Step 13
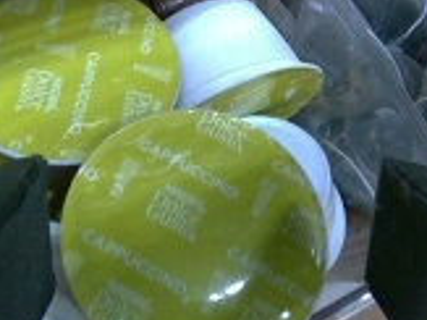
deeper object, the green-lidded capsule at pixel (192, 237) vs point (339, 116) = point (339, 116)
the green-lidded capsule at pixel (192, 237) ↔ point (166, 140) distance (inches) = 0.8
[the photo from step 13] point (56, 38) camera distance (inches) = 5.1
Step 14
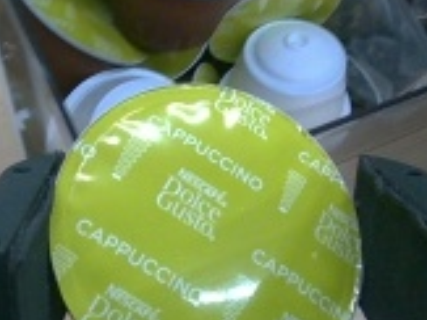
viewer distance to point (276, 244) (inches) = 3.3
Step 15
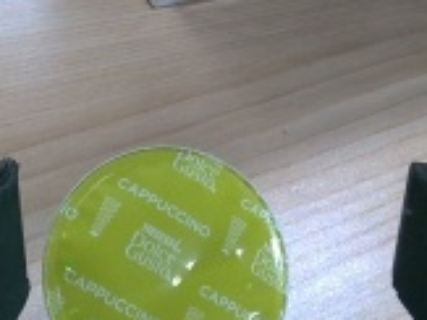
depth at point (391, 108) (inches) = 8.4
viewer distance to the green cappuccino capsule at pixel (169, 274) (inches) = 4.3
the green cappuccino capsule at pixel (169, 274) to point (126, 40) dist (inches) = 4.8
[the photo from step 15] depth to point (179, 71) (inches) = 8.1
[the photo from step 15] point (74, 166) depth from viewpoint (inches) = 6.7
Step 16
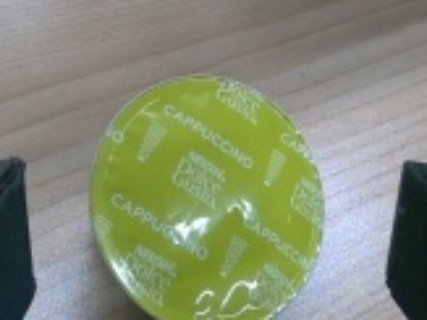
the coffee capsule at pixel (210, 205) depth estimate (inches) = 4.4
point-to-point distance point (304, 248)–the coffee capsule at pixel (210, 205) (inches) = 0.9
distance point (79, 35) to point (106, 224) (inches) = 3.8
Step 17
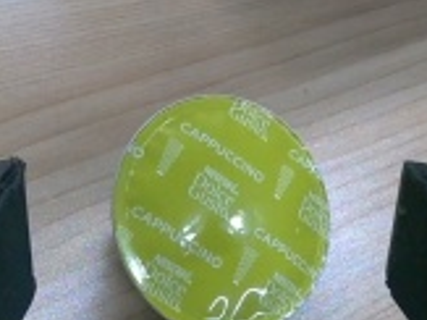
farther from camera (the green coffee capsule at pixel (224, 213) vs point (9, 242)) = green coffee capsule at pixel (224, 213)
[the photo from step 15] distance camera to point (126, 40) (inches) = 8.3
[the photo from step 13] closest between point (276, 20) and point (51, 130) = point (51, 130)
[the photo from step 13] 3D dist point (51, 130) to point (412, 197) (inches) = 2.7
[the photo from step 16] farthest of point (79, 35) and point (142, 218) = point (79, 35)
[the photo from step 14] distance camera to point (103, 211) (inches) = 3.2
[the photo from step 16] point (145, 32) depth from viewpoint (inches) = 7.5
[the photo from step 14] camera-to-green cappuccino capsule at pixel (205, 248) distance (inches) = 3.2
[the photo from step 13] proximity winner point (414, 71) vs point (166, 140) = point (166, 140)
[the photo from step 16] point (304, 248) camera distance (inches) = 4.7
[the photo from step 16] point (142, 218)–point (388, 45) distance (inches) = 5.5
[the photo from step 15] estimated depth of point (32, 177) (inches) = 6.5
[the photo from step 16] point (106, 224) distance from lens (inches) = 4.1
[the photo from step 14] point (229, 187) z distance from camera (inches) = 3.3
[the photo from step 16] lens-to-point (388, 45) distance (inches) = 8.4
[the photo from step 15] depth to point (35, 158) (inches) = 6.7
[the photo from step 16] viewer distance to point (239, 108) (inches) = 4.9
